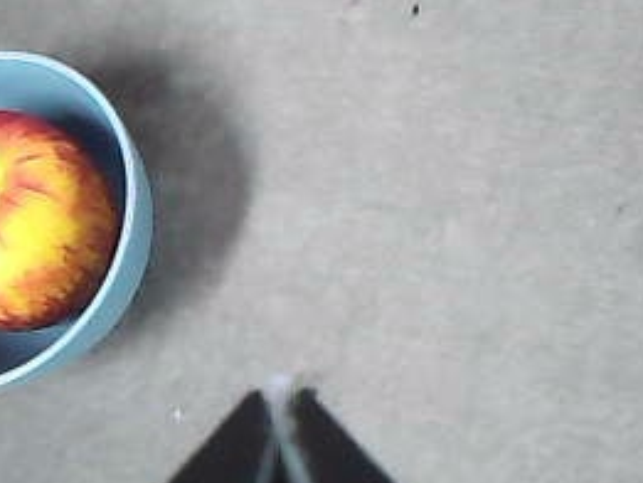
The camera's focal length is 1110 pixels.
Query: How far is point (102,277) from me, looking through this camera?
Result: 38.7 centimeters
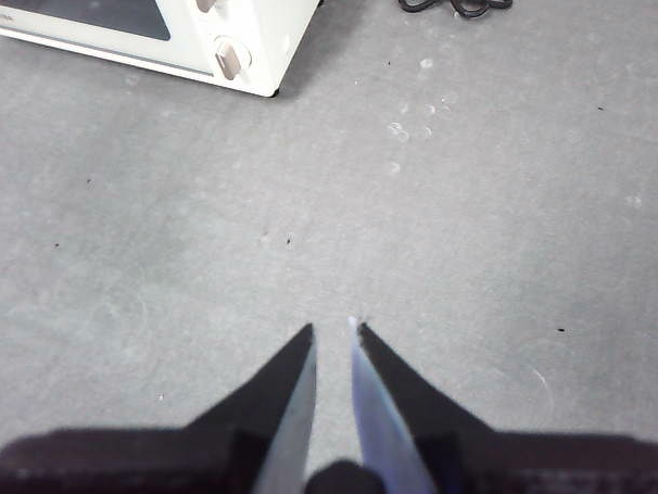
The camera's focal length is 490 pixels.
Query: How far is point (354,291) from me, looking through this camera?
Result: 43.4 centimeters
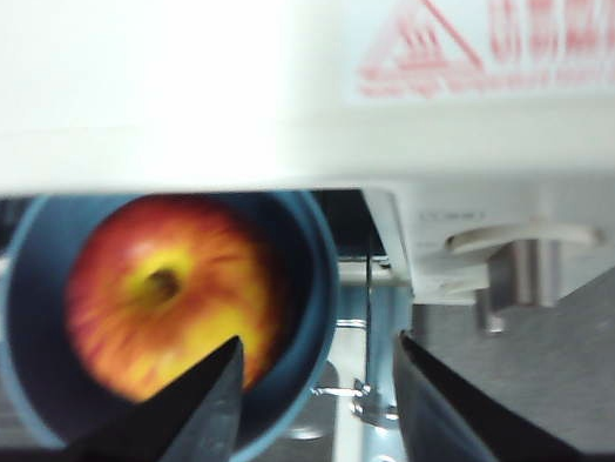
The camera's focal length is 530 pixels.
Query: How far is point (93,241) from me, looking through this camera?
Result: 17.0 centimeters
